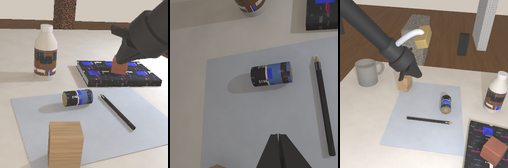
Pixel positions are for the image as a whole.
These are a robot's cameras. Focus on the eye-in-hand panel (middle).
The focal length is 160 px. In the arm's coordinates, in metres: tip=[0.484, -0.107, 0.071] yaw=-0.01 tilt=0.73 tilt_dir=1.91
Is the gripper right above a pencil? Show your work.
Pencil: pixel (324, 108)
Going straight down, the gripper lands at: (296, 131)
Gap right in the picture ~ 0.042 m
Gap up in the picture ~ 0.030 m
Picture right, in the arm's axes = (cos(yaw), sin(yaw)) = (cos(-0.01), sin(-0.01)) = (1.000, -0.010)
Picture up, in the arm's axes = (-sin(yaw), cos(yaw)) = (0.010, 1.000)
Move = gap right * picture right + gap up * picture up = 0.042 * (1.000, -0.010) + 0.030 * (0.010, 1.000) = (0.042, 0.030) m
Target = tip + move = (0.484, -0.107) + (0.042, 0.030) = (0.526, -0.077) m
Distance to move = sqrt(0.042**2 + 0.030**2) = 0.052 m
Lined up (within 0.02 m)? 0.052 >= 0.02, so no
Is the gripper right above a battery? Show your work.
Battery: pixel (272, 74)
Going straight down, the gripper lands at: (296, 131)
Gap right in the picture ~ -0.027 m
Gap up in the picture ~ 0.082 m
Picture right, in the arm's axes = (cos(yaw), sin(yaw)) = (cos(-0.01), sin(-0.01)) = (1.000, -0.010)
Picture up, in the arm's axes = (-sin(yaw), cos(yaw)) = (0.010, 1.000)
Move = gap right * picture right + gap up * picture up = -0.027 * (1.000, -0.010) + 0.082 * (0.010, 1.000) = (-0.026, 0.082) m
Target = tip + move = (0.484, -0.107) + (-0.026, 0.082) = (0.458, -0.025) m
Distance to move = sqrt((-0.026)**2 + 0.082**2) = 0.086 m
Lined up (within 0.02 m)? 0.086 >= 0.02, so no
